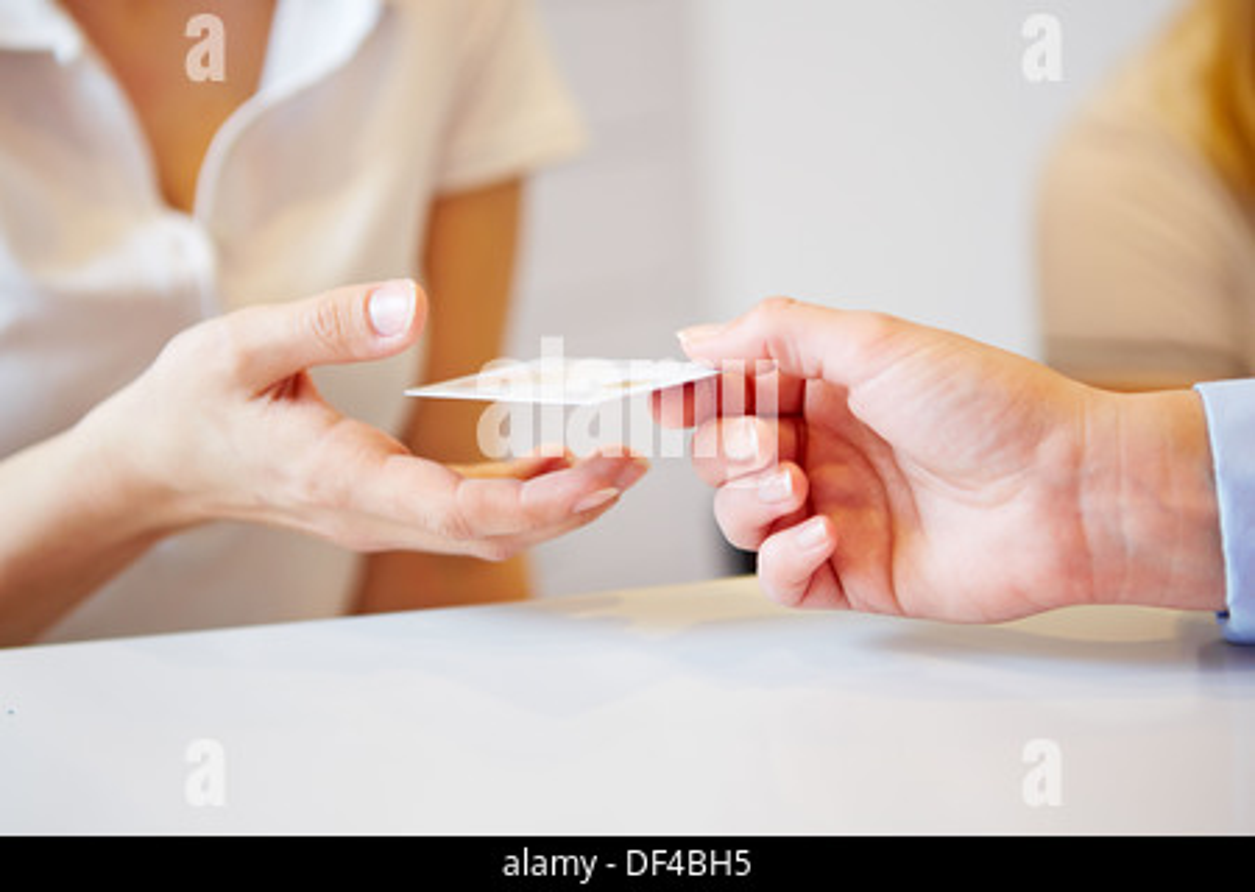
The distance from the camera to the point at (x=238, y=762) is 0.424 meters.
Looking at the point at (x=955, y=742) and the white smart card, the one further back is the white smart card.
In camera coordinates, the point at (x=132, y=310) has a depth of 0.632 meters.
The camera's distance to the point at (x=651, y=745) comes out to 0.426 meters.
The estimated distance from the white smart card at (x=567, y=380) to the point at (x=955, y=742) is 0.144 meters.
